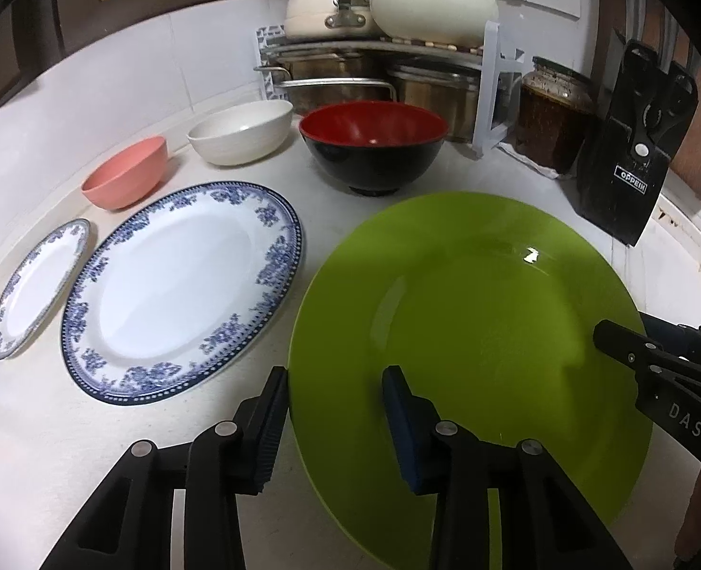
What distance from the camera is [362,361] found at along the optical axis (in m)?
0.13

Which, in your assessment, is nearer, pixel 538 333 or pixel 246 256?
pixel 538 333

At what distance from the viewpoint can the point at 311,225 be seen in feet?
0.73

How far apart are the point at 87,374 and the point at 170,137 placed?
1.304ft

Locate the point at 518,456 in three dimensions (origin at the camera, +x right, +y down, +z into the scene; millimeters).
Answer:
(48, 47, 62)

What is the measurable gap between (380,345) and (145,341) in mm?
150

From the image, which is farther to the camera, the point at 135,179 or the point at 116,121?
the point at 116,121

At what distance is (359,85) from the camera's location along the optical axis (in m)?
0.33

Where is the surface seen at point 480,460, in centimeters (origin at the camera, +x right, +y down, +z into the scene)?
(3.5, 4.5, 6.1)

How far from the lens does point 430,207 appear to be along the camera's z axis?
0.564ft

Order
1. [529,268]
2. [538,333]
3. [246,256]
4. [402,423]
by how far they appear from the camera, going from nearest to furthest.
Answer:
[402,423] → [538,333] → [529,268] → [246,256]

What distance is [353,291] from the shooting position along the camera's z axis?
146 mm

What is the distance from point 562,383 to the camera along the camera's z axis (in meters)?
0.12

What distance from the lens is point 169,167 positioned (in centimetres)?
33.6

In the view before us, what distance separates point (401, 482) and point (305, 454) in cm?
4.1

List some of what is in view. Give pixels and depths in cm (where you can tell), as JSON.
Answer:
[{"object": "red-and-black bowl", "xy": [372, 142]}, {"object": "black knife block", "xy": [634, 176]}, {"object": "large blue-patterned plate", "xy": [181, 285], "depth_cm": 18.6}, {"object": "dark jar", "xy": [553, 114], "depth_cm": 23.6}, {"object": "white bowl", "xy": [241, 130]}, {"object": "pink bowl", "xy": [127, 173], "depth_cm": 23.2}]

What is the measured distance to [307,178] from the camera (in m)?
0.27

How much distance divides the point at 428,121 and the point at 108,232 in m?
0.36
